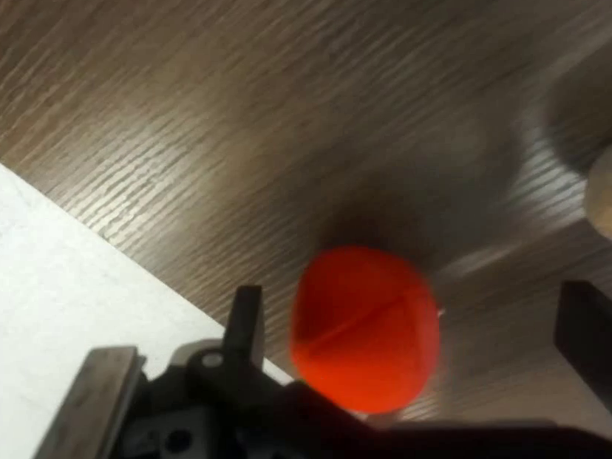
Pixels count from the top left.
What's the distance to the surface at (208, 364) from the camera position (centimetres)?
about 11.1 centimetres
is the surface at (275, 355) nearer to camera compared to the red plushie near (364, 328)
no
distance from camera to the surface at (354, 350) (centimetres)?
about 15.7 centimetres
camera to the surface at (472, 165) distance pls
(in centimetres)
about 16.9 centimetres
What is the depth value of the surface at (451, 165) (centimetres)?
about 17.0 centimetres
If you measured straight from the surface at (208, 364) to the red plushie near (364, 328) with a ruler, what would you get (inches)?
about 2.3 inches
